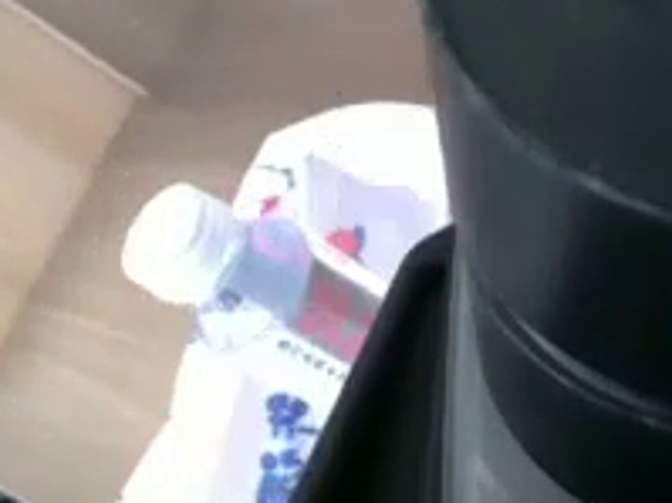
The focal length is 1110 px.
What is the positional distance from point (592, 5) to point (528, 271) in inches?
0.53

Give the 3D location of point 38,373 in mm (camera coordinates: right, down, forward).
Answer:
(-218, 93, 891)

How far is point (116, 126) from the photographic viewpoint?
979 mm

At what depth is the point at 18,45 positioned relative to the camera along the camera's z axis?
36.73 inches

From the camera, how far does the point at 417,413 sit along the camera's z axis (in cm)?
9.7

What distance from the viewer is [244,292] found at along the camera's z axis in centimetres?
40.7

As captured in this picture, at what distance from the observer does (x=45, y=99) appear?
94.6 cm

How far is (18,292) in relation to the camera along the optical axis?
952 millimetres

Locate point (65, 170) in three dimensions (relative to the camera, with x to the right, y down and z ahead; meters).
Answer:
(-0.211, -0.064, 0.959)

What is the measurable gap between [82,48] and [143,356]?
0.959 feet

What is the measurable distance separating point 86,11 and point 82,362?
28.7 centimetres

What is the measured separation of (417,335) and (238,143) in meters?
0.753

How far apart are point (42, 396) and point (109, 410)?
10.0 cm

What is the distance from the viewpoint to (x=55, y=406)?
2.773ft

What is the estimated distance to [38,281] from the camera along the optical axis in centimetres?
96.2

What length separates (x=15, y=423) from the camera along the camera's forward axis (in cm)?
87.6

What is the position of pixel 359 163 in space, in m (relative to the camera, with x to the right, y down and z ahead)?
(0.013, -0.040, 0.519)
